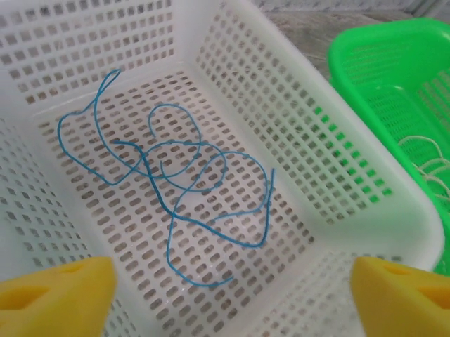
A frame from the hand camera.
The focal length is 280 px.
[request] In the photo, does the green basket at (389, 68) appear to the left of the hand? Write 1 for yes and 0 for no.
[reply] 0
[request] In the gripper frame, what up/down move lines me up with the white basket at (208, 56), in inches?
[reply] It's 2.0 in up.
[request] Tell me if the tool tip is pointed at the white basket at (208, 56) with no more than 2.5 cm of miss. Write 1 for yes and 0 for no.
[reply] 0
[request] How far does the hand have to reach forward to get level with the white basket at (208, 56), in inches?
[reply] 10.8 in more.
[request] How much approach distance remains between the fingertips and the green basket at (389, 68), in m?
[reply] Around 0.365 m to go.
